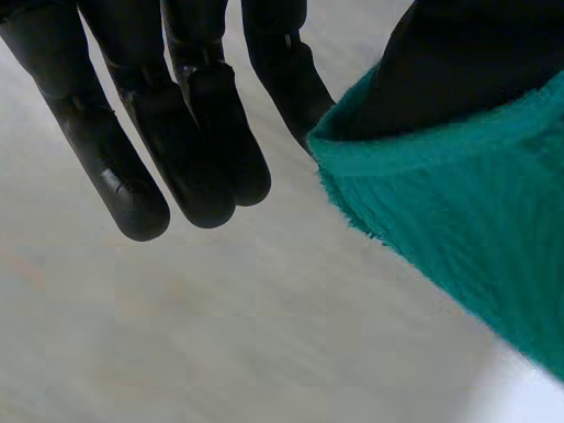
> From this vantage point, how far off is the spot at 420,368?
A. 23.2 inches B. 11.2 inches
A
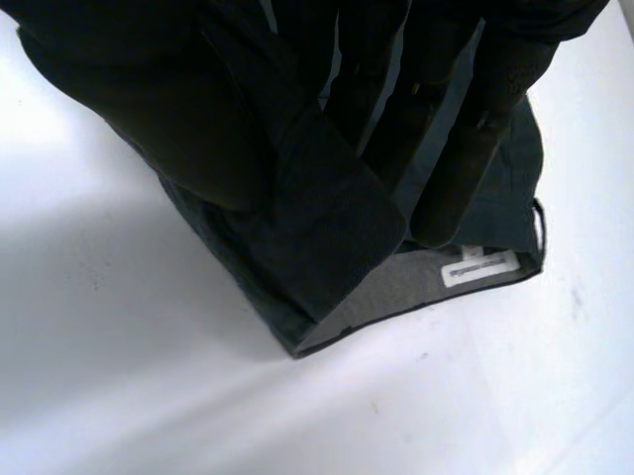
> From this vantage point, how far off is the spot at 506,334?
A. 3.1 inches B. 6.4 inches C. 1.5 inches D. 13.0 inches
D
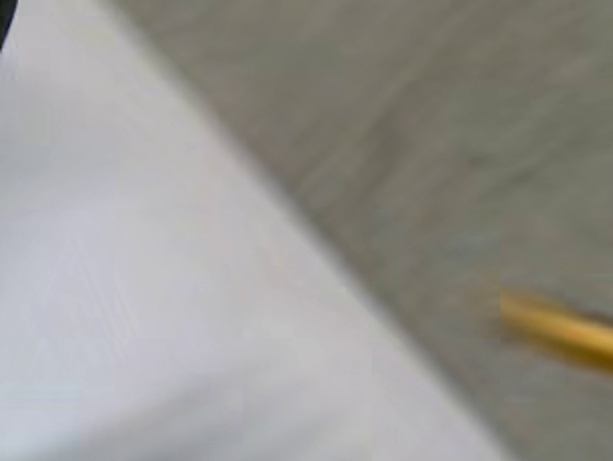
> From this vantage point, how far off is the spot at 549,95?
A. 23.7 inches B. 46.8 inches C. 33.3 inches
A
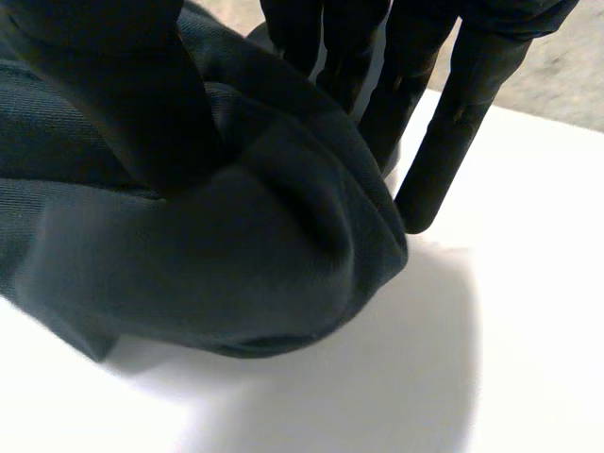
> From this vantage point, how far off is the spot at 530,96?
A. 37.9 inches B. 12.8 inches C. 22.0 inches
C
